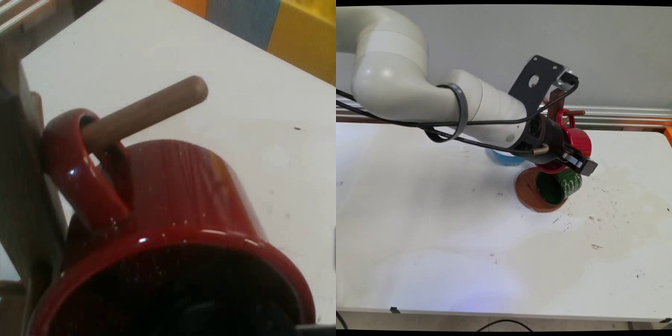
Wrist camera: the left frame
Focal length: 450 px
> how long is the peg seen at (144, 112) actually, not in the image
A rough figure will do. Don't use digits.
five centimetres
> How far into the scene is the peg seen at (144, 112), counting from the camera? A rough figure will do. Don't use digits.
fifteen centimetres
